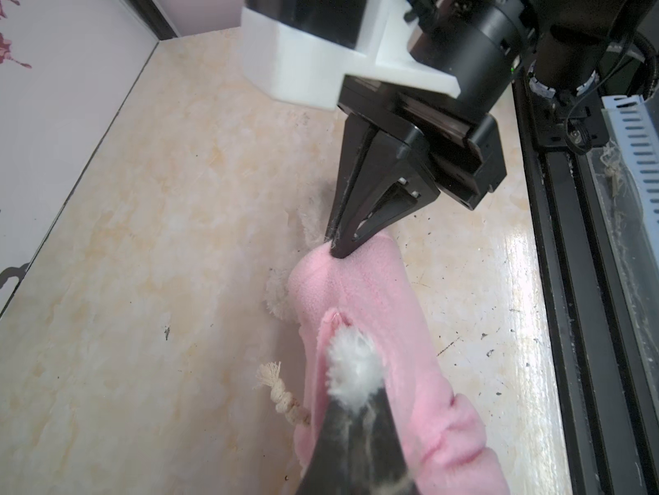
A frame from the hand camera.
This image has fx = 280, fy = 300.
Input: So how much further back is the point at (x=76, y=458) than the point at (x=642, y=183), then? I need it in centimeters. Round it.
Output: about 8cm
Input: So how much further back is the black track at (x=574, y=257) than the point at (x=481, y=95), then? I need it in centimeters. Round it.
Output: about 12cm
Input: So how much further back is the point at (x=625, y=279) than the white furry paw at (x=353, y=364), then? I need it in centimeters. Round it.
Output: about 15cm
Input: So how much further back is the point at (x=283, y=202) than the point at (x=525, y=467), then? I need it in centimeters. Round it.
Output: about 16cm
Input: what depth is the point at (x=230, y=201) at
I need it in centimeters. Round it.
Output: about 41cm
